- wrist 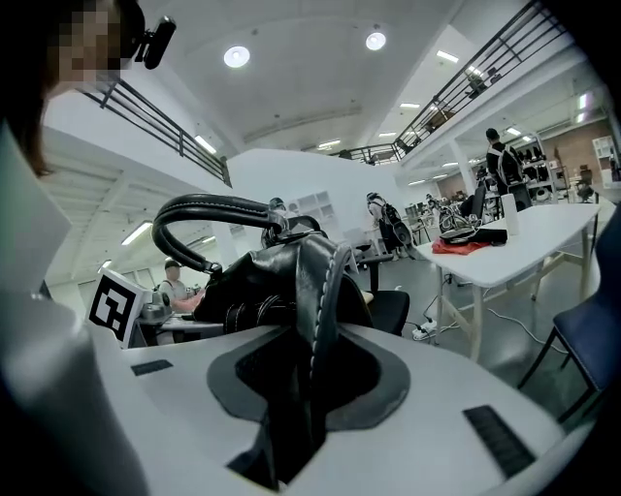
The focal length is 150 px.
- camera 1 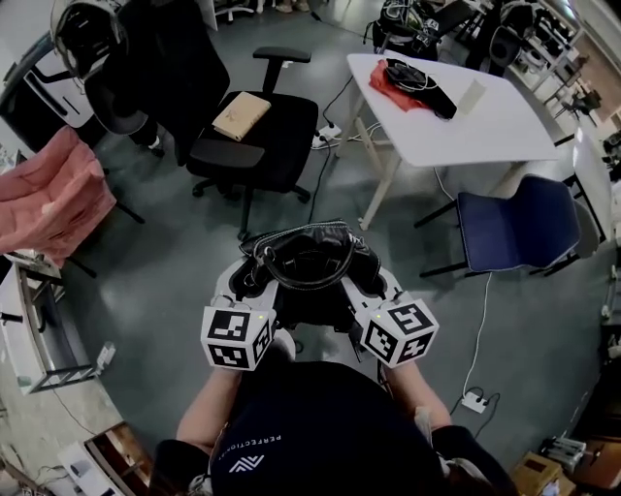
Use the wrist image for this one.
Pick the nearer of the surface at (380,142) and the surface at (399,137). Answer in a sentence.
Of the surface at (399,137) and the surface at (380,142), the one nearer the lens is the surface at (399,137).

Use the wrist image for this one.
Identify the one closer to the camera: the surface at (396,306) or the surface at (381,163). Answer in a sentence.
When the surface at (396,306) and the surface at (381,163) are compared by distance to the camera, the closer is the surface at (396,306).

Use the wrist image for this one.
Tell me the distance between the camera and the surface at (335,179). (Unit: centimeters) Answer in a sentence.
The distance between the lens and the surface at (335,179) is 316 centimeters.

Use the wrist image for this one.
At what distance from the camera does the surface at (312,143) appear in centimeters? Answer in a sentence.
Relative to the camera, the surface at (312,143) sits at a depth of 666 centimeters.

